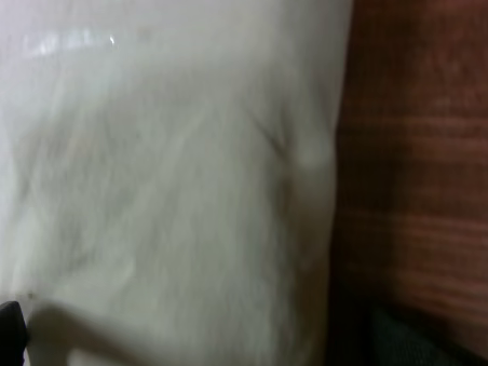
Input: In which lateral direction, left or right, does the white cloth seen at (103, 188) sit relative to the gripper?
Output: left
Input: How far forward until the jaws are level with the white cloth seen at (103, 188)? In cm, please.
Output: 1.6
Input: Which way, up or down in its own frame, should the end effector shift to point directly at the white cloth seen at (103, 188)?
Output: up
